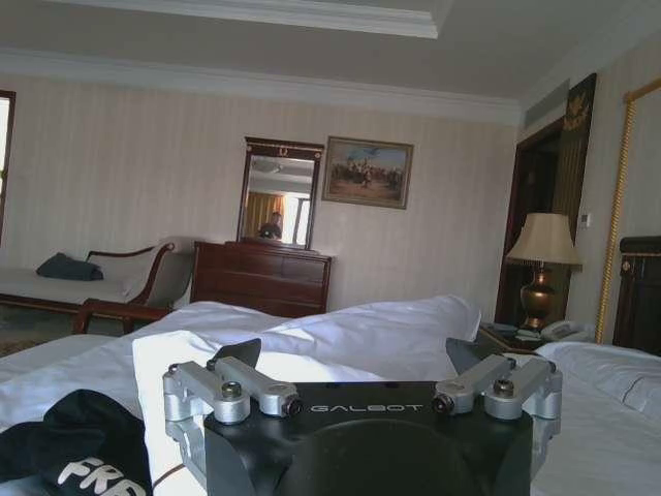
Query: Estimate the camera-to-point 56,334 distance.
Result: 311 cm
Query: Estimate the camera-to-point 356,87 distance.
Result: 366 cm
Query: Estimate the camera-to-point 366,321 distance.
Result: 90 cm
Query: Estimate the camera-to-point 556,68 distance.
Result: 292 cm
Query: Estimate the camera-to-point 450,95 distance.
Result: 363 cm
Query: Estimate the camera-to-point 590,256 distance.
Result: 231 cm
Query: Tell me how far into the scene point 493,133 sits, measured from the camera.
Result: 363 cm
